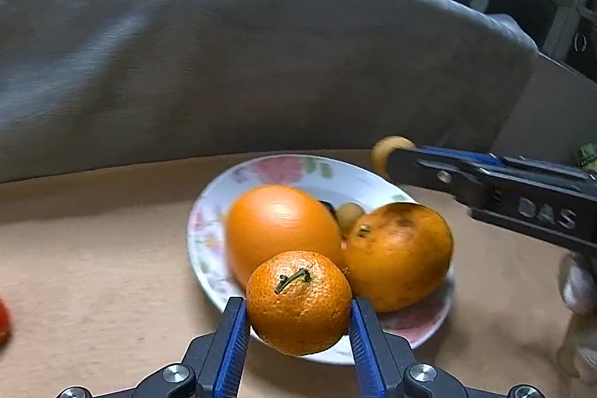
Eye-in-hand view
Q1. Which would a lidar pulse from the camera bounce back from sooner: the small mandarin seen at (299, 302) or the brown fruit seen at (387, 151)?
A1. the small mandarin

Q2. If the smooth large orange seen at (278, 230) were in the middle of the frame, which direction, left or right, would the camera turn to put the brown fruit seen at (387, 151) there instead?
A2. right

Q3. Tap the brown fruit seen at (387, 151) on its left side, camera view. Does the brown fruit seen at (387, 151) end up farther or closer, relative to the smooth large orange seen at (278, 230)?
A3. farther

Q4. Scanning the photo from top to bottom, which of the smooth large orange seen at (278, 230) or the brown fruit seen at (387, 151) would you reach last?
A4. the smooth large orange

